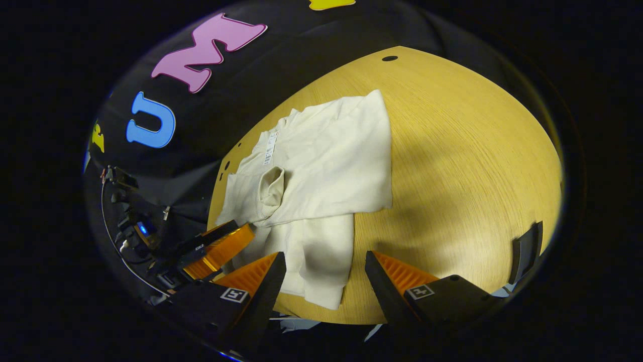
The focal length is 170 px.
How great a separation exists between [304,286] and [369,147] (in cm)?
22.9

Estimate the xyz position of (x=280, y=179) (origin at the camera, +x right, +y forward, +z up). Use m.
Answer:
(-0.074, 0.276, 0.011)

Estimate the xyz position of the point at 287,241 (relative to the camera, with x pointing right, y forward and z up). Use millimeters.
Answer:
(-56, 237, -101)

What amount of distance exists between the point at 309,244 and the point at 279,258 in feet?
0.222

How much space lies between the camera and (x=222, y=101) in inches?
17.78

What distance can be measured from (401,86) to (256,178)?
43.0 centimetres

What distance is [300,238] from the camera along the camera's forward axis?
0.220 metres

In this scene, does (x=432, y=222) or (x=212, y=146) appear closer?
(x=432, y=222)

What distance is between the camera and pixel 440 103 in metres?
0.175

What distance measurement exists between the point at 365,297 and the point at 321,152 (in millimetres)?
259

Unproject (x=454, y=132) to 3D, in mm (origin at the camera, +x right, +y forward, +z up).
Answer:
(179, 151, 80)

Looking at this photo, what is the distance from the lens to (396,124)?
21.5 centimetres

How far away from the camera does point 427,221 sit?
0.144 m

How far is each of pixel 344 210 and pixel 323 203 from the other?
0.033 metres

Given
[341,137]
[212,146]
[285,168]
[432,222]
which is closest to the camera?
[432,222]

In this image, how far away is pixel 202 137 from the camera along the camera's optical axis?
1.903ft

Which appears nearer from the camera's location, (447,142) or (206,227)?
(447,142)

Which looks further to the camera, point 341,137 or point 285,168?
point 285,168

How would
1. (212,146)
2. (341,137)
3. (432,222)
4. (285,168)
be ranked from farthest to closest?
(212,146)
(285,168)
(341,137)
(432,222)

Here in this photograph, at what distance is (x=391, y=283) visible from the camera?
0.083 meters

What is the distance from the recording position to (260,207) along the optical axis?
30.6 centimetres

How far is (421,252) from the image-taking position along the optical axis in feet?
0.438

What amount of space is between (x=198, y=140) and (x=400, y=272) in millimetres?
885
